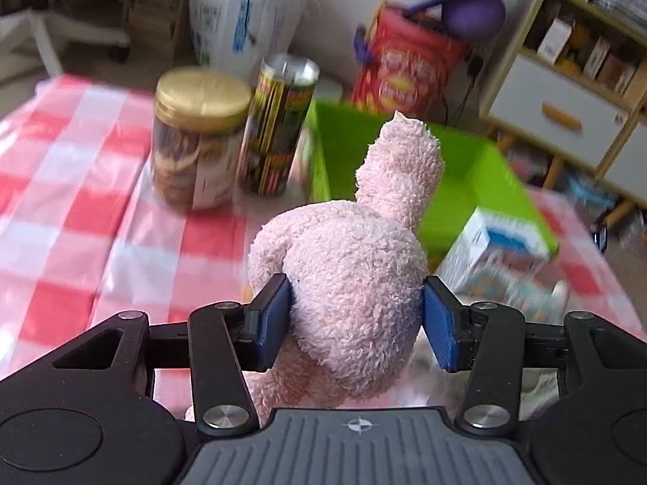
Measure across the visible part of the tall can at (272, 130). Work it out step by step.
True size: about 13.9 cm
Edge pixels: (255, 194), (293, 56)
Size in the image = sqrt((293 - 255)^2 + (194 - 56)^2) = 143 px
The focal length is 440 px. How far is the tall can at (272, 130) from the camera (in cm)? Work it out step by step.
Distance from the camera = focal length * true size / size in the image = 440 * 13.9 / 143 = 42.8 cm
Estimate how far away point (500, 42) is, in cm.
120.7
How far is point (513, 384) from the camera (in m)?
0.069
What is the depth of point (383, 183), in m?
0.187
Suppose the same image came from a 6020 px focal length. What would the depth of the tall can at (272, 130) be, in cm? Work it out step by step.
Distance from the camera = focal length * true size / size in the image = 6020 * 13.9 / 143 = 585.2 cm
